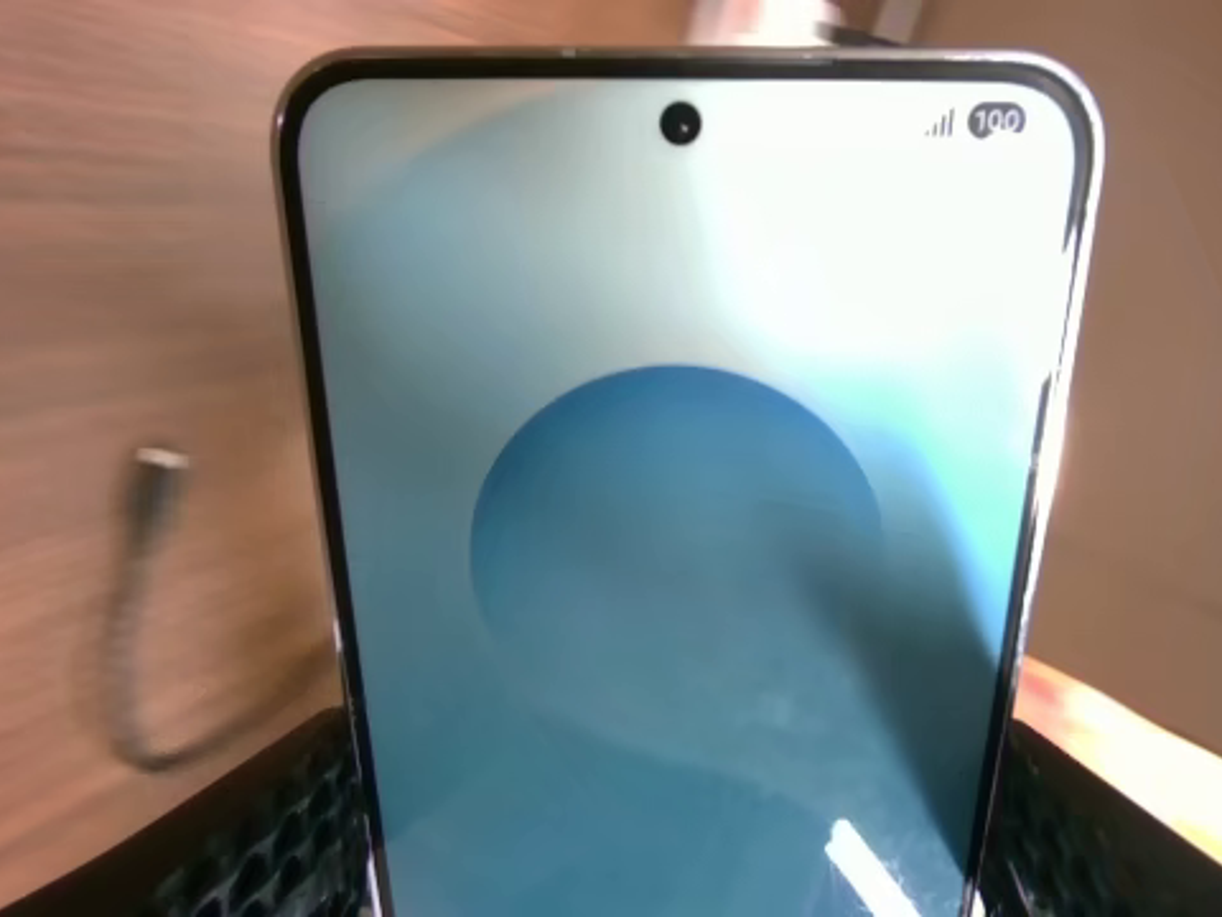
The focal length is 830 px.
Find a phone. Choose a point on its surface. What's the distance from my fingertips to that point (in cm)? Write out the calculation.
Where the fingertips would meet: pixel (670, 753), depth ≈ 9.5 cm
Phone: pixel (691, 271), depth ≈ 7.5 cm
Forward = object depth - fingertip depth = 7.5 - 9.5 = -2.0 cm
Right of the fingertips ≈ 0.2 cm
Down from the fingertips ≈ -5.1 cm
Straight-line distance = sqrt(forward^2 + right^2 + down^2) = sqrt((-2.0)^2 + 0.2^2 + (-5.1)^2) = 5.5 cm
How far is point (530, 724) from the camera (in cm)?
8.9
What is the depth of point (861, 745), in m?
0.089
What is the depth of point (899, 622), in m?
0.084
